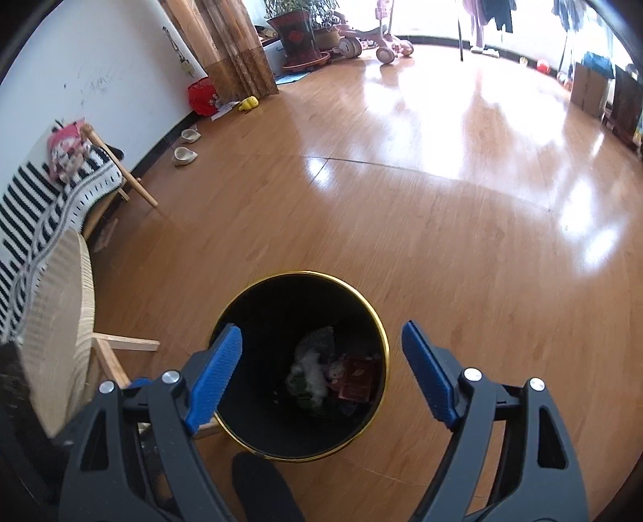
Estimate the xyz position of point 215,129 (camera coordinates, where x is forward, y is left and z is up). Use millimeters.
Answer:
(1358, 719, 888)

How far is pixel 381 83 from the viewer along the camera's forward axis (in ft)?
3.731

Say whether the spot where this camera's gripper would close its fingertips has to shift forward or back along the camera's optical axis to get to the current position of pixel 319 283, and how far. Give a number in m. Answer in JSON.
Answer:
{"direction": "forward", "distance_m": 0.189}

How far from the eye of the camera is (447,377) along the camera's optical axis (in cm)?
7.1

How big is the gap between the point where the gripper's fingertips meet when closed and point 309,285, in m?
0.204

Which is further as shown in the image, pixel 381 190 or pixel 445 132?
pixel 445 132

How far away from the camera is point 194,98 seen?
149.6cm

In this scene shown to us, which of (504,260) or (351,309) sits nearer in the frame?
(351,309)

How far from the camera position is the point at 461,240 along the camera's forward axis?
0.545 metres

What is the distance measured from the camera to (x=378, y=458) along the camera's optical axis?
35.6 centimetres

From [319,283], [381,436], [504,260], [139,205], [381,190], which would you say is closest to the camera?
[319,283]

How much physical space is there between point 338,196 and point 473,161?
0.485m

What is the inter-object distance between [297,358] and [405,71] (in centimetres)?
174.1

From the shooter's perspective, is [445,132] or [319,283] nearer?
[319,283]

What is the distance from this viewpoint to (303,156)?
88.3 cm

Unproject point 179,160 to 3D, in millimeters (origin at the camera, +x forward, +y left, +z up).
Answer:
(1200, 858, 610)

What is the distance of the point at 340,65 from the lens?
1.505 metres

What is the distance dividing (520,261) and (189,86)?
2441mm

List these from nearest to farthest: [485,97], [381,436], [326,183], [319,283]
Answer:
[319,283], [381,436], [326,183], [485,97]

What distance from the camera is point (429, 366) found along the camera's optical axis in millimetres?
81

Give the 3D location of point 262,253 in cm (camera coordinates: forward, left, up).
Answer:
(68.8, 17.3, 2.8)

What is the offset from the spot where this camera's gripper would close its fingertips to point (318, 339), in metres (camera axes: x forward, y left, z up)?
(0.333, 0.010, -0.112)

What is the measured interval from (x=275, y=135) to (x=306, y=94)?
49.1 centimetres

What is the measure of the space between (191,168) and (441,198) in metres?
1.234

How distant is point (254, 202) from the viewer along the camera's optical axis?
81.6 centimetres

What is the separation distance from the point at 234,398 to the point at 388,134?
95.1 centimetres

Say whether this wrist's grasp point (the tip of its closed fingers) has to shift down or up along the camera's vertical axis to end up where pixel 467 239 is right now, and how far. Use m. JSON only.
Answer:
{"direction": "up", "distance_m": 0.095}
